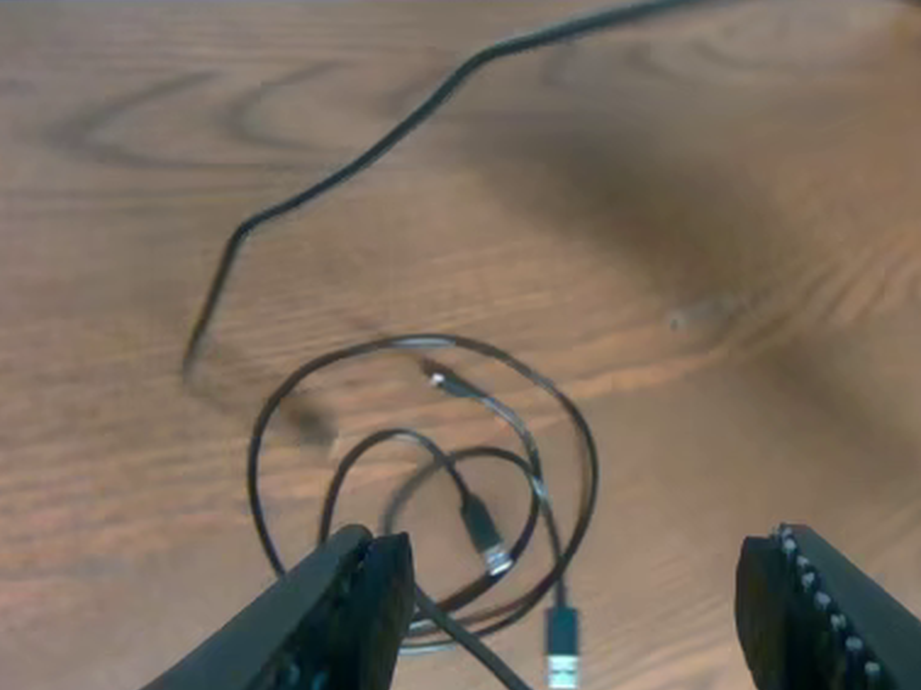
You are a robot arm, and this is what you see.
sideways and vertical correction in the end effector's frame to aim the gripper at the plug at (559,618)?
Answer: left by 1.1 centimeters, down by 30.6 centimeters
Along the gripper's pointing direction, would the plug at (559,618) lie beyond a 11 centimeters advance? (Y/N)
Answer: Y
